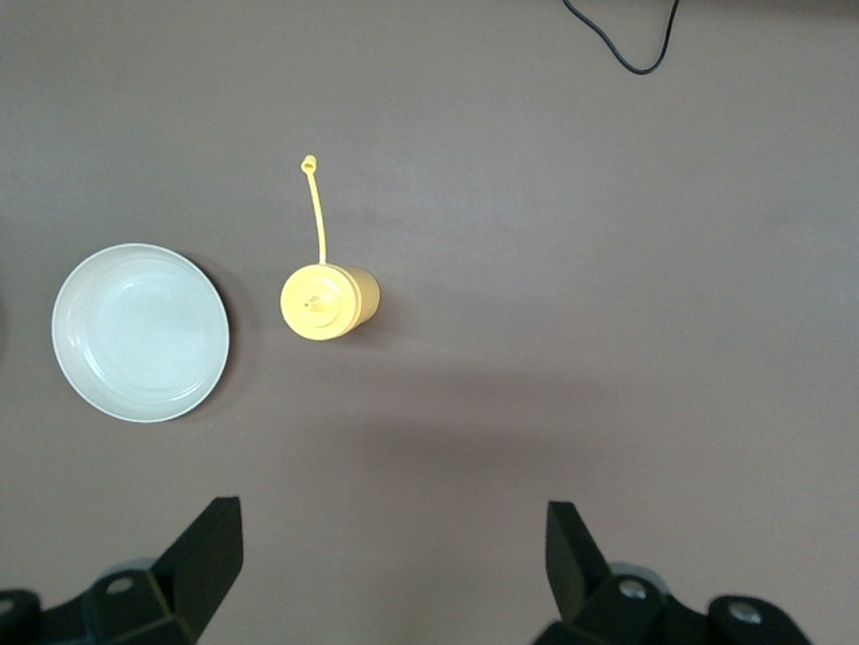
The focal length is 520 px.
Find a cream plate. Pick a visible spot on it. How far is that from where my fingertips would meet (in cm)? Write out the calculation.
Where the fingertips would meet: at (398, 513), depth ≈ 16.4 cm
Cream plate: at (138, 329), depth ≈ 58.6 cm
Forward = object depth − fingertip depth = 58.6 − 16.4 = 42.2 cm
Right of the fingertips ≈ -32.3 cm
Down from the fingertips ≈ -5.4 cm
Distance = √(forward² + right² + down²) = √(42.2² + (-32.3)² + (-5.4)²) = 53.4 cm
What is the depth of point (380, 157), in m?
0.569
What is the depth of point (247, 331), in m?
0.589
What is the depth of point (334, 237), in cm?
57.7
